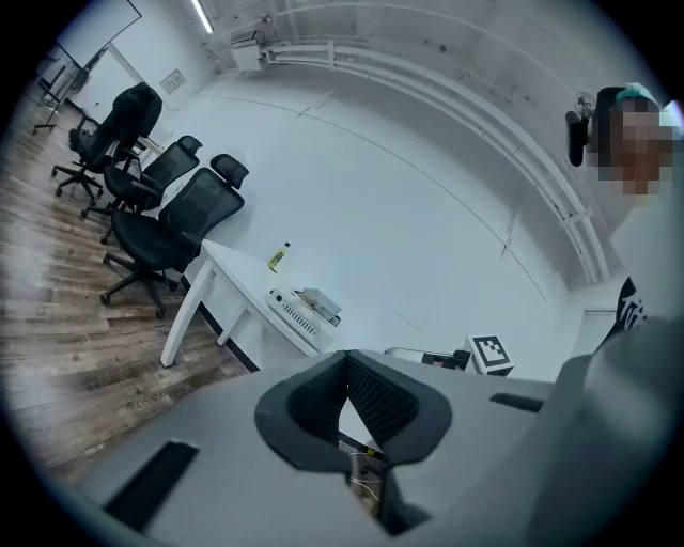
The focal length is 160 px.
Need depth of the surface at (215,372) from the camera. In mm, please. Looks like 824 mm.
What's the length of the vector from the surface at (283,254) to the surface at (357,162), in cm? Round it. About 103 cm, straight-line.
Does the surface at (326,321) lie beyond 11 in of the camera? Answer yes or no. yes
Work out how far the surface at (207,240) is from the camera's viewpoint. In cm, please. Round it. Depth: 59 cm.
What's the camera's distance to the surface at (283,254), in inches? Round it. 43 in or so.
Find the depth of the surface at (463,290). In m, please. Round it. The camera is 1.07 m from the surface at (463,290).
